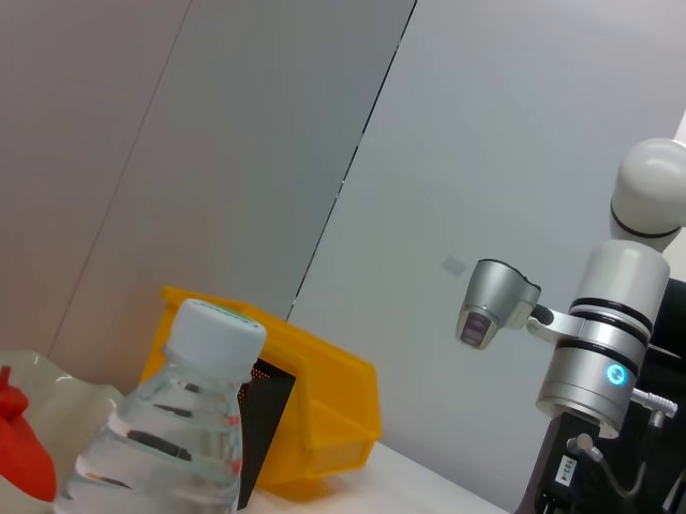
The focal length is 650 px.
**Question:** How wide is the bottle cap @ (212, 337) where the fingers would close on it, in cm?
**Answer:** It's about 3 cm across.

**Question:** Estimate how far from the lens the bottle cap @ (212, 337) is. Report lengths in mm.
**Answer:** 211 mm or so.

